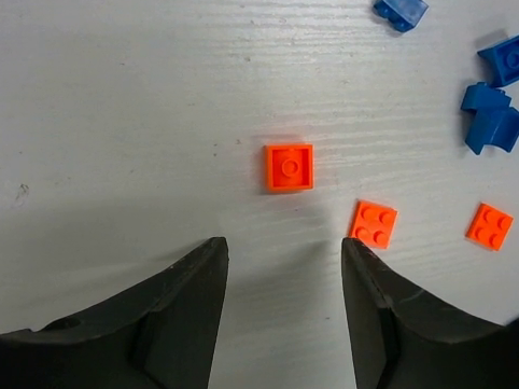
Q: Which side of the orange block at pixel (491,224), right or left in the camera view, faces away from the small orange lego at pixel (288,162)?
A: right
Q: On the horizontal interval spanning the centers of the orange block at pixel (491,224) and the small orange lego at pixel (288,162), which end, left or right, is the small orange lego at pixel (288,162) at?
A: left
